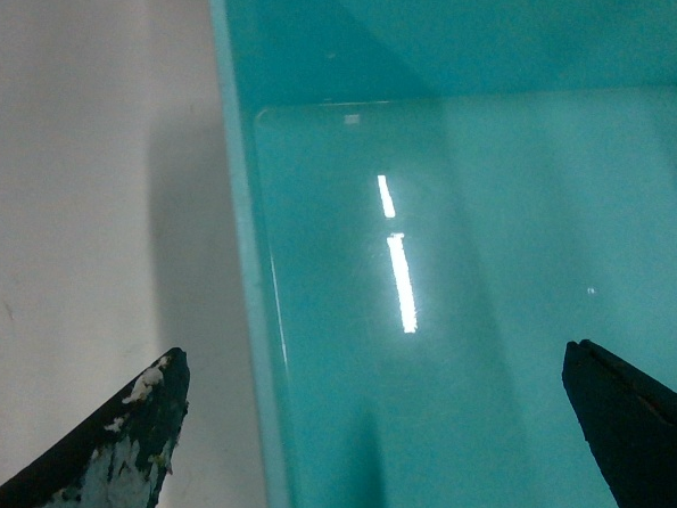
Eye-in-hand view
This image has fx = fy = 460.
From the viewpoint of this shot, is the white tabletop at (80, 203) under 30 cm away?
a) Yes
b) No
a
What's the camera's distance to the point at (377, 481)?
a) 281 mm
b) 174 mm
b
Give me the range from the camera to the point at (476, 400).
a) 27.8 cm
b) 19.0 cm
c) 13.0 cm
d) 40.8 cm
b
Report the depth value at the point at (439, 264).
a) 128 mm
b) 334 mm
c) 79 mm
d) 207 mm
d
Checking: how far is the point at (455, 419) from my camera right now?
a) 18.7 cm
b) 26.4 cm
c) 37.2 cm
a
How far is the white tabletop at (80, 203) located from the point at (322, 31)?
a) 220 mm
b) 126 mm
b
